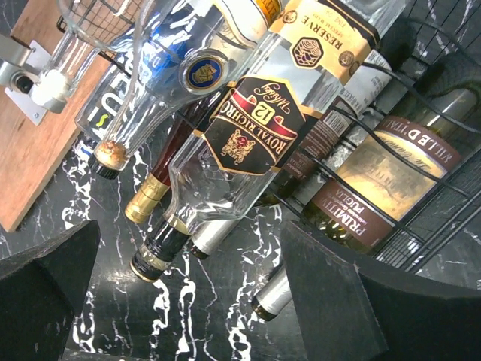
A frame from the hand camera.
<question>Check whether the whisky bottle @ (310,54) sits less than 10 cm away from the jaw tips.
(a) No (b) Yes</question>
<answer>a</answer>
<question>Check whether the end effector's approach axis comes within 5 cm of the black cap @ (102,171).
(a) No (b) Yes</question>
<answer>a</answer>
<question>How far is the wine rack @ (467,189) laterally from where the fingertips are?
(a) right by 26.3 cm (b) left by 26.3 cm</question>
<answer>a</answer>
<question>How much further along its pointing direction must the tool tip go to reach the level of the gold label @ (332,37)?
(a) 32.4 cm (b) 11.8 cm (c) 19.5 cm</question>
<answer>b</answer>
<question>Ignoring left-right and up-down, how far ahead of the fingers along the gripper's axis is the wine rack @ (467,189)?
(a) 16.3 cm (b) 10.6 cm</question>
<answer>b</answer>
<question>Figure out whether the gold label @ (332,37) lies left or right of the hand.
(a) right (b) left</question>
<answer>a</answer>
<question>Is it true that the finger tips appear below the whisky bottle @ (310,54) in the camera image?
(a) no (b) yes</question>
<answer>b</answer>
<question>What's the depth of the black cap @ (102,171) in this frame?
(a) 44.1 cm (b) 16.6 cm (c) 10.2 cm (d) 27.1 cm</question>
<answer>d</answer>
